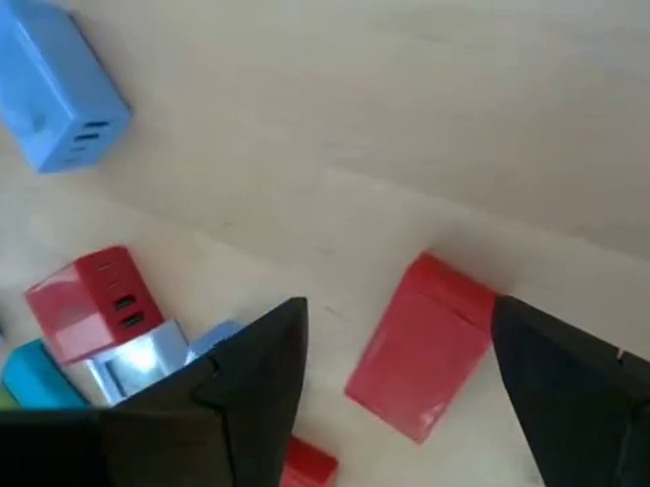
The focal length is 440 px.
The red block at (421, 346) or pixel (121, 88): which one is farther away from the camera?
pixel (121, 88)

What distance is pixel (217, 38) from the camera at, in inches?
6.6 in

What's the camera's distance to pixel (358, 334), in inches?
7.0 in

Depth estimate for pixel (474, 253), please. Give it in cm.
14.4 cm

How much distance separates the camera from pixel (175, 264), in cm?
21.9 cm

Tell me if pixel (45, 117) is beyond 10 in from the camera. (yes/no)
no

